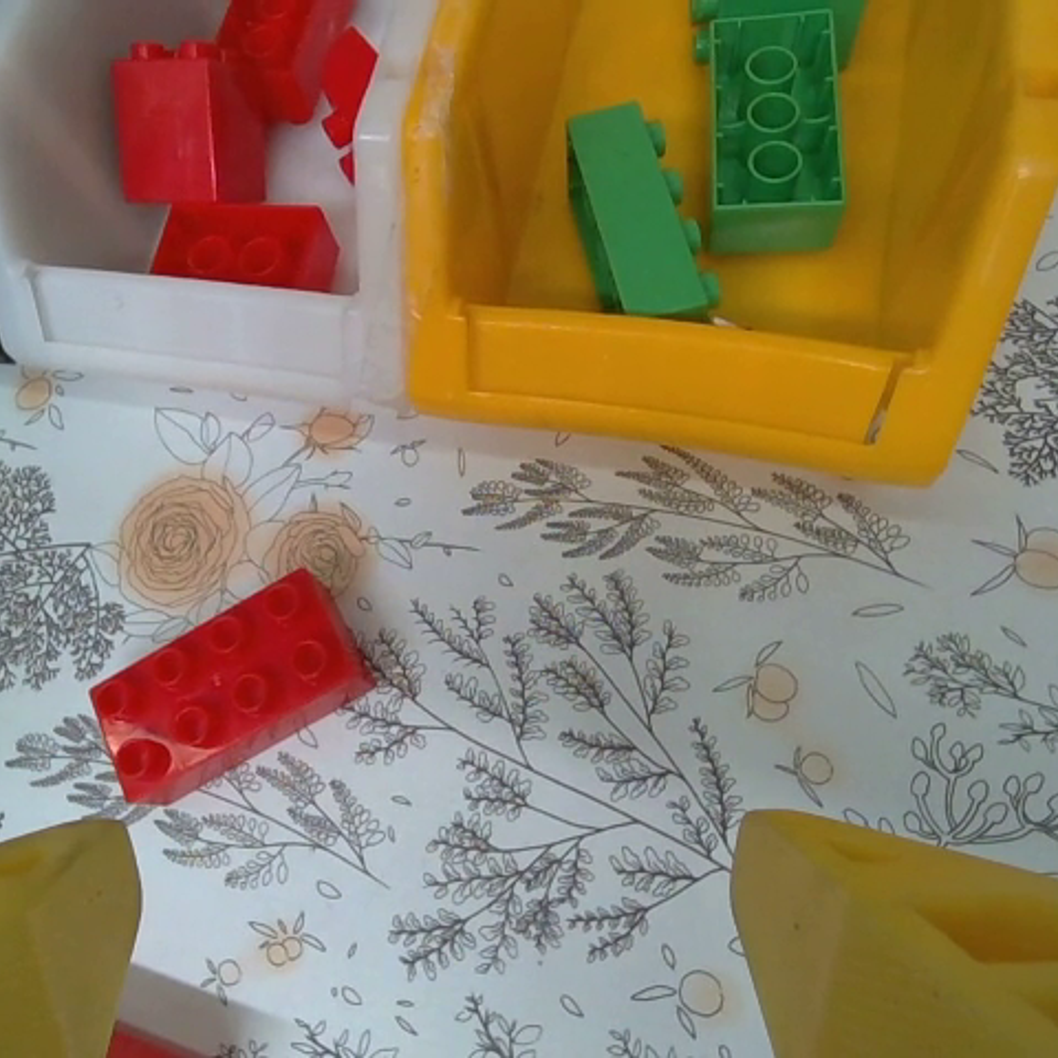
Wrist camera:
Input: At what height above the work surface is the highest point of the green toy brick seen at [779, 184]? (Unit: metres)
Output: 0.026
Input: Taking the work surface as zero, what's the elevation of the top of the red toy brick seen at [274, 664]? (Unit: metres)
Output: 0.023
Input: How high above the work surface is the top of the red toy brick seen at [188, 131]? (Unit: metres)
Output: 0.051
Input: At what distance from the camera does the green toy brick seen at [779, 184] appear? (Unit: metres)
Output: 0.216
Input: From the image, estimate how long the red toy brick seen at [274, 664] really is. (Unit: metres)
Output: 0.065
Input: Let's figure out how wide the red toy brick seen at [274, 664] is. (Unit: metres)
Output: 0.034
